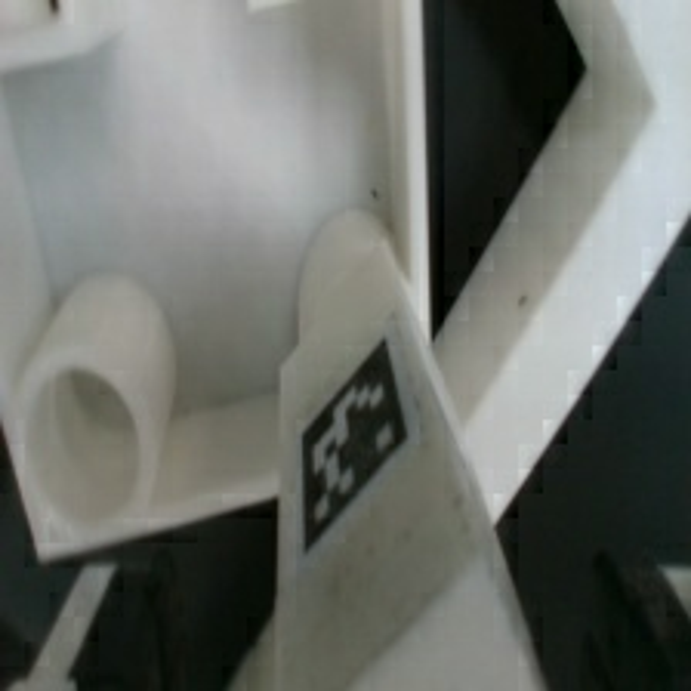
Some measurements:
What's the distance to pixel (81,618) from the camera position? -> 7.1 cm
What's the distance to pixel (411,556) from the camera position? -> 6.5 cm
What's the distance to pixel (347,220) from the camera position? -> 13.6 cm
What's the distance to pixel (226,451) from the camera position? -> 13.8 cm
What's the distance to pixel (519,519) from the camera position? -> 17.6 cm
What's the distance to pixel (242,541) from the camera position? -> 16.5 cm
